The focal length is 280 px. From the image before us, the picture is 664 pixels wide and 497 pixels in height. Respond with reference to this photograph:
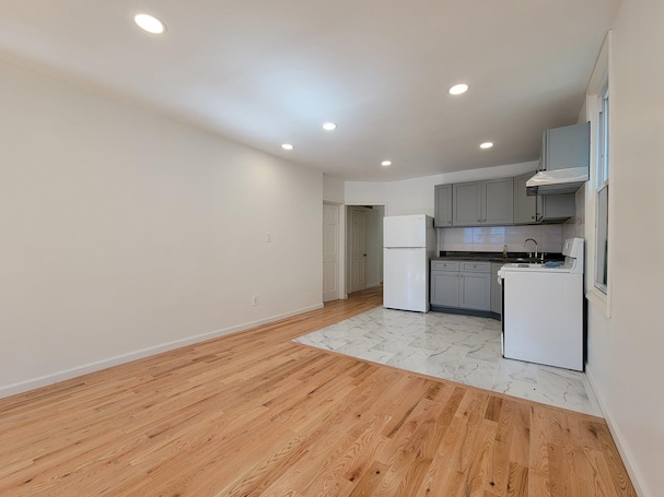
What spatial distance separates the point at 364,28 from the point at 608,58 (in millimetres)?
1569

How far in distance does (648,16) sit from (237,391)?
3.21 meters

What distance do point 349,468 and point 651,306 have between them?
5.12ft

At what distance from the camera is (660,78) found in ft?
3.76

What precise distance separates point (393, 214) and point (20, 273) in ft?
17.5

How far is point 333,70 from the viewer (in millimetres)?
2207

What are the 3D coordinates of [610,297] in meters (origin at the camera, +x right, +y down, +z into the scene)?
(1.71, 0.30, 1.70)

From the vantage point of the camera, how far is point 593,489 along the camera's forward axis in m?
1.27

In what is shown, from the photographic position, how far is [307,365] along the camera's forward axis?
8.81 feet

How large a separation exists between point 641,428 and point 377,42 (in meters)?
2.55

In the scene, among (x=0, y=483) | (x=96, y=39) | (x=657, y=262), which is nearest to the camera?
(x=657, y=262)

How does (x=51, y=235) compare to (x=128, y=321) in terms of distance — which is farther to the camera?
(x=128, y=321)

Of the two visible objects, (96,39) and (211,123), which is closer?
(96,39)

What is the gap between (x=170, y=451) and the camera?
157 centimetres

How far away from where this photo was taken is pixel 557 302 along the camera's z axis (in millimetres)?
2574

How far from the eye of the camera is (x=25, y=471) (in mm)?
1439

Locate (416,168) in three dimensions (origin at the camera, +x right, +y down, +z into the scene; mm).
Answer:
(1497, -1415, 4994)

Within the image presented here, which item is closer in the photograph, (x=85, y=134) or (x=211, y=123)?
(x=85, y=134)

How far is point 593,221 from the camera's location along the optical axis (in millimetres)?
2323

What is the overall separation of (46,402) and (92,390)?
0.26 meters

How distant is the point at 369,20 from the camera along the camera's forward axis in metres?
1.72

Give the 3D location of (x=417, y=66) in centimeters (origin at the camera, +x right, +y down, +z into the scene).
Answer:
(65, -139, 216)

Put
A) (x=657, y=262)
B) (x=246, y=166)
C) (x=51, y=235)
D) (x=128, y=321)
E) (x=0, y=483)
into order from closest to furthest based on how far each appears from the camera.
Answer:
(x=657, y=262) < (x=0, y=483) < (x=51, y=235) < (x=128, y=321) < (x=246, y=166)
